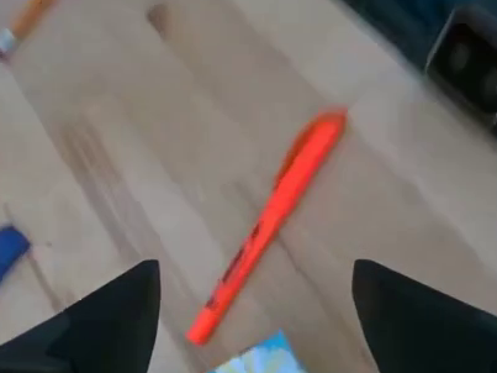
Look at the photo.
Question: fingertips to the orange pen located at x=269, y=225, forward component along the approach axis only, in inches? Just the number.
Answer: 3.3

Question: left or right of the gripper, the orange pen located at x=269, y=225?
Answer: right

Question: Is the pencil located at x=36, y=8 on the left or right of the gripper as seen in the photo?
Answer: left

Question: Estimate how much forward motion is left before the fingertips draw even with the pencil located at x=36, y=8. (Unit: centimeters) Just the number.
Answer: 21.4

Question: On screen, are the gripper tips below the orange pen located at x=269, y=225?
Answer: yes

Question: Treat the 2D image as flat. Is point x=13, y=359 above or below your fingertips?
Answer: below

